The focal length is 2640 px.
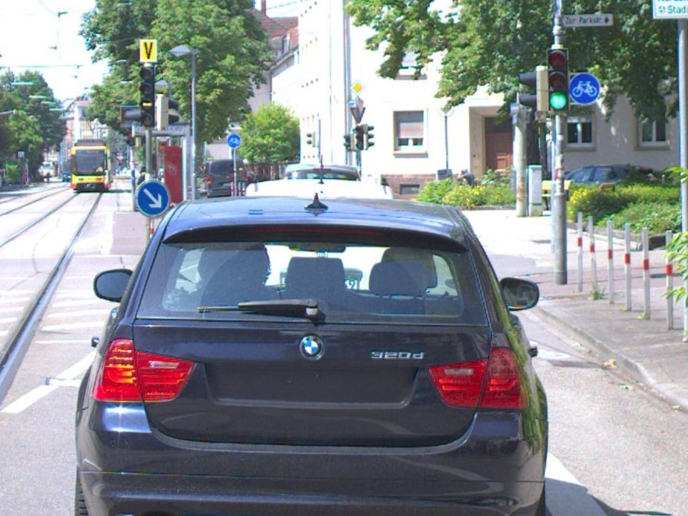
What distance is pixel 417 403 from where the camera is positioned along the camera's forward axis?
355 inches

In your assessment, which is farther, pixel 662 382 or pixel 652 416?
pixel 662 382

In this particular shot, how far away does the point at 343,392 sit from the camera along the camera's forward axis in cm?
910

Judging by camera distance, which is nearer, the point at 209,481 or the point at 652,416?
the point at 209,481

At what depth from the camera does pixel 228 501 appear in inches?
349

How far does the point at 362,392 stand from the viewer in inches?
359

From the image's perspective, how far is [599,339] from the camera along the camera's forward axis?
25117 mm

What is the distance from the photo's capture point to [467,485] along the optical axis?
8977 mm

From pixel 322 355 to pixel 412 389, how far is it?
339mm

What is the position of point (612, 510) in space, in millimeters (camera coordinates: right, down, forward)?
(1245, 1163, 12341)

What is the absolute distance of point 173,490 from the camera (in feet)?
29.4

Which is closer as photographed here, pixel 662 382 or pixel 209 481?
pixel 209 481

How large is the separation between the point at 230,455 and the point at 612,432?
7.64 metres

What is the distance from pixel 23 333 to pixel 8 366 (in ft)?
12.5

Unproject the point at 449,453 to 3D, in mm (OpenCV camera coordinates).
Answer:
(357, 660, 9003)

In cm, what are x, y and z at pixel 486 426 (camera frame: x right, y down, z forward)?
(48, 57, 903)

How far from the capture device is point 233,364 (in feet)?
29.6

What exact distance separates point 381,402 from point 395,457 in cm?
21

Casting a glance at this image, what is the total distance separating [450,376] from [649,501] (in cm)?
396

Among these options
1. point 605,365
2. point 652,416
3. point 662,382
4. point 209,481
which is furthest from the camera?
point 605,365

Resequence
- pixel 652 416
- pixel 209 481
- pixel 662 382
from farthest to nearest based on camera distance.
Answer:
pixel 662 382 → pixel 652 416 → pixel 209 481

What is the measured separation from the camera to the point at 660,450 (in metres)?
15.3

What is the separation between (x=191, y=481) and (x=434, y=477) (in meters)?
0.82
